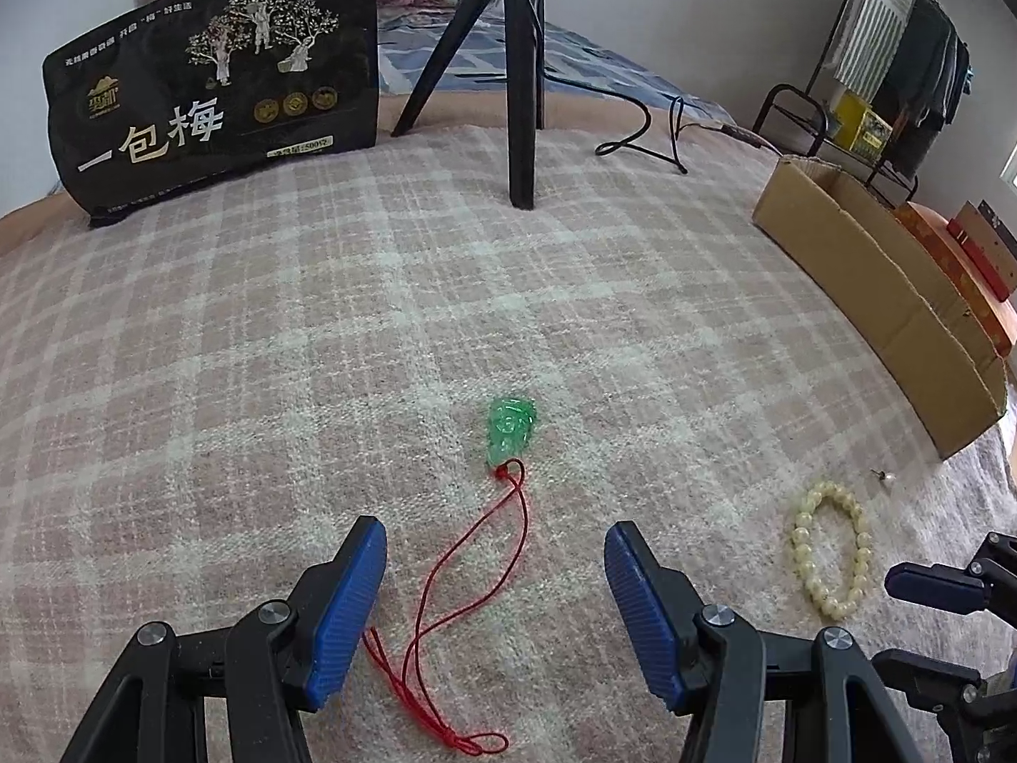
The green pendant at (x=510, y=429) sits 15.6 cm from the camera.
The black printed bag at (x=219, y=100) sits 18.4 cm from the camera.
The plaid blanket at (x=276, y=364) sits 15.7 cm from the camera.
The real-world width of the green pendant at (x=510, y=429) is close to 1.7 cm.
